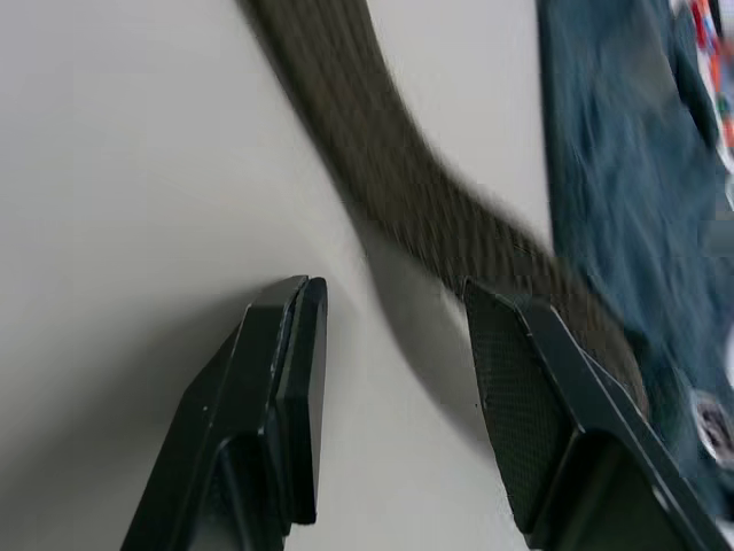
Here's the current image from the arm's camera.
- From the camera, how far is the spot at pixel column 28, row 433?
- 70 mm
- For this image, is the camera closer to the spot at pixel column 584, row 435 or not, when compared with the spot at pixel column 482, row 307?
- yes
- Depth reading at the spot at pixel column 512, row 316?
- 73 mm
